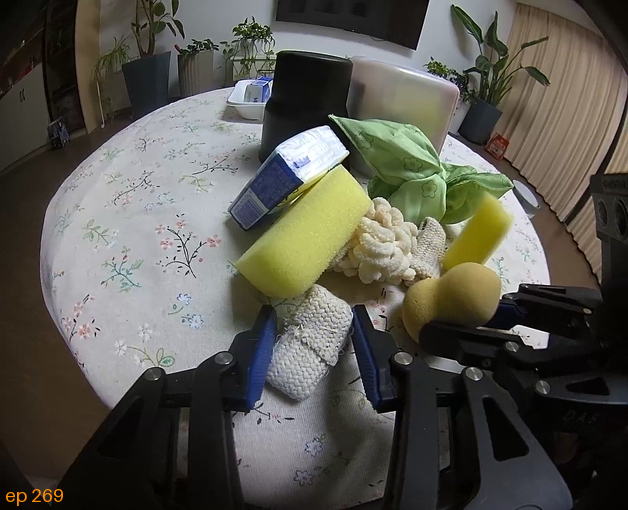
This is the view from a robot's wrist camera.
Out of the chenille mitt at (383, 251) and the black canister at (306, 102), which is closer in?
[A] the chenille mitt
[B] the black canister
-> [A]
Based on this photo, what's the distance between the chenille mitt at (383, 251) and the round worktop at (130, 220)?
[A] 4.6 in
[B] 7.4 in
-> [B]
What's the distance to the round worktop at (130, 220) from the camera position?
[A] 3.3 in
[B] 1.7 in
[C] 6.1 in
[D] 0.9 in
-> [C]
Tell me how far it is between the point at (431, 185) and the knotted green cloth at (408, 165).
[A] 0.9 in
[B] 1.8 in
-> [A]
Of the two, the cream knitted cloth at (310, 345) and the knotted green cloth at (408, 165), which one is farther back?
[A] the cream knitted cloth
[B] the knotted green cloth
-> [B]
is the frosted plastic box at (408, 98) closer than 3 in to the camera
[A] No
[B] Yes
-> [A]
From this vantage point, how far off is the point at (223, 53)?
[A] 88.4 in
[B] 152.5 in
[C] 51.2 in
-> [C]
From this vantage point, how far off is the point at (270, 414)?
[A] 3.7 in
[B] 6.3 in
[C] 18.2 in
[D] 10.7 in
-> [A]
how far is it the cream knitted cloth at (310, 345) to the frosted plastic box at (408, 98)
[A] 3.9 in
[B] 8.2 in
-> [B]
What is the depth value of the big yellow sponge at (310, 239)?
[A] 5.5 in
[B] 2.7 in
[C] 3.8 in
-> [C]
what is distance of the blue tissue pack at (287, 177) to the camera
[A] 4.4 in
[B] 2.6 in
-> [A]
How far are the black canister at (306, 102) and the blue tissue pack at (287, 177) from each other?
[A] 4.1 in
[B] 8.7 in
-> [A]
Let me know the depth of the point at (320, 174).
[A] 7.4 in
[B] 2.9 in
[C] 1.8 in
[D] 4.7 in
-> [D]
